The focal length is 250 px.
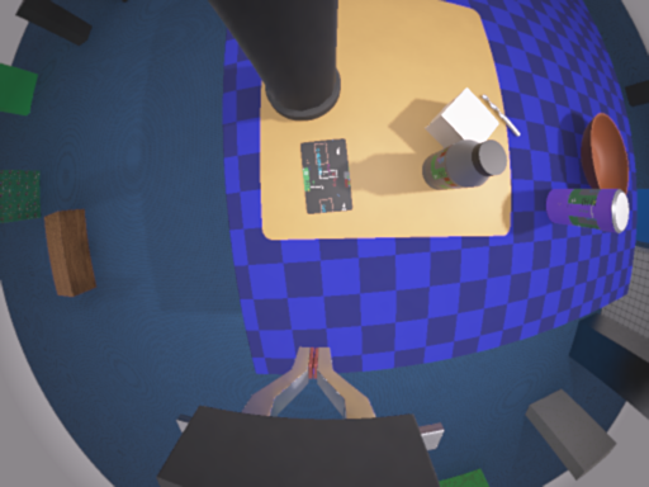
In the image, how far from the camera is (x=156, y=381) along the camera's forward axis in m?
1.220

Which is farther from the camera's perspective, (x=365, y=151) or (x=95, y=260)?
(x=95, y=260)

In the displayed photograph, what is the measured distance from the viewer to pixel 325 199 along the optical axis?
0.291 m

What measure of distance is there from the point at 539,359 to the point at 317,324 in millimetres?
1761

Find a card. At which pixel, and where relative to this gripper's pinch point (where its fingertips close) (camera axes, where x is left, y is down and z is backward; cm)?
(326,176), offset (-0.9, -15.8, -11.2)

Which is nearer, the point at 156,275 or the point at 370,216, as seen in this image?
the point at 370,216

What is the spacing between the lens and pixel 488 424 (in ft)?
3.966

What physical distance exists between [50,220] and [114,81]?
91.2cm

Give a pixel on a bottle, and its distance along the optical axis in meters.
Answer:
(464, 165), 0.189 meters

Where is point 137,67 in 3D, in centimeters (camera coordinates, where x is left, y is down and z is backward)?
(107.2, -100.6, -92.2)

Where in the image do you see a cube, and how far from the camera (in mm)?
(462, 121), 220 mm

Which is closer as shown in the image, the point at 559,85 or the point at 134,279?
the point at 559,85

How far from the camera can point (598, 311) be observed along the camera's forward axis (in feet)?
3.474

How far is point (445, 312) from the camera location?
0.309 meters

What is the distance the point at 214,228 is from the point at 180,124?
21.27 inches

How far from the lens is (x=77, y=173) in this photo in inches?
40.40

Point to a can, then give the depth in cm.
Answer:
[588, 208], 19.1 cm

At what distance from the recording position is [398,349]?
31.9 cm

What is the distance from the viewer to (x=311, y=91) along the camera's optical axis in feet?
0.694

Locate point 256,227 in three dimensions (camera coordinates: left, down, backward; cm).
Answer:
(8.2, -1.9, -29.9)

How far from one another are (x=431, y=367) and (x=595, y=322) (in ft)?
4.351

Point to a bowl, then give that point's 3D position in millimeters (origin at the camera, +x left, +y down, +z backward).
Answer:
[600,169], at (-519, -139, -257)
